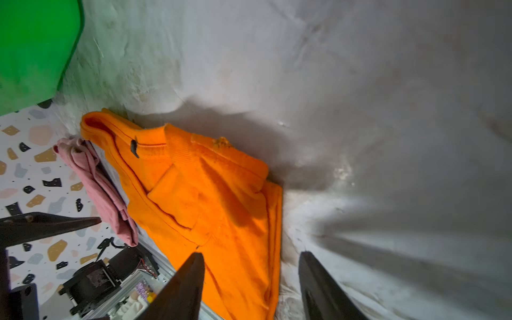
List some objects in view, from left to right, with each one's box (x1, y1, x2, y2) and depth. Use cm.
1. pink cloth: [53, 138, 138, 246]; 31.4 cm
2. orange cloth garment: [81, 109, 282, 320]; 12.9 cm

